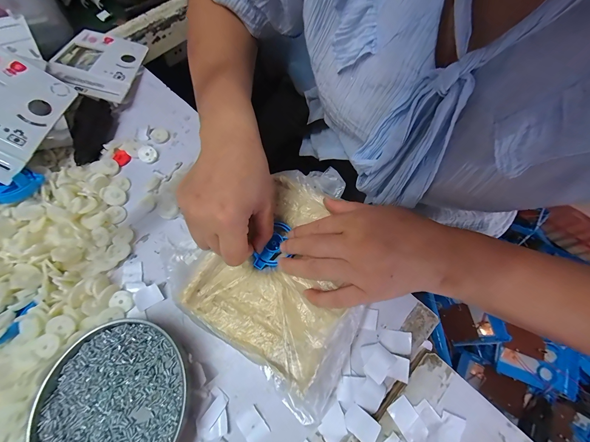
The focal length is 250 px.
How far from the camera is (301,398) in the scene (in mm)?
207

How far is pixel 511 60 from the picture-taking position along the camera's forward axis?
149mm

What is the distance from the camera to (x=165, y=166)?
0.340m

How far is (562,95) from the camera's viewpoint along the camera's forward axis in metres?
0.143

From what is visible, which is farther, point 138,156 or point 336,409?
point 138,156

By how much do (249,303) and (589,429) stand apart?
686mm

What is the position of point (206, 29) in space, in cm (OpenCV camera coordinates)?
(-9.6, -20.9, 27.1)

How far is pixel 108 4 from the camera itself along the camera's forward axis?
0.466 m

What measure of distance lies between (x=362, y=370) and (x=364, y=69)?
275 mm

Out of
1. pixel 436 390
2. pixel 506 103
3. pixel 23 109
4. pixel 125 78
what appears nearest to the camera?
pixel 506 103

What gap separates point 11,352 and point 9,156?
208 mm

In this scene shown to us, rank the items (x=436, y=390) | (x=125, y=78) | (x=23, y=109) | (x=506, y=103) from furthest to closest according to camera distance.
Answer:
1. (x=125, y=78)
2. (x=23, y=109)
3. (x=436, y=390)
4. (x=506, y=103)

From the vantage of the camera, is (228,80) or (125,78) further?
(125,78)

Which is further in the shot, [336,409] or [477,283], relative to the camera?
[336,409]

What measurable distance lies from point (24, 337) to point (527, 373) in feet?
2.572

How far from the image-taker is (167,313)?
269 millimetres

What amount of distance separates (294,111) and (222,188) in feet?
2.787

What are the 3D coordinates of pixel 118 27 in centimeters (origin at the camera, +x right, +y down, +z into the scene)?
(-30.6, -33.6, 43.2)

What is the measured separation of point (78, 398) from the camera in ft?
0.752

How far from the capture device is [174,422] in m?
0.218

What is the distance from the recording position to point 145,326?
248 millimetres

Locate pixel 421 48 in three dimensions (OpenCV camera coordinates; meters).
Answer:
(0.087, -0.119, 0.172)

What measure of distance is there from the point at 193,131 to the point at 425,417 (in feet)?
1.394
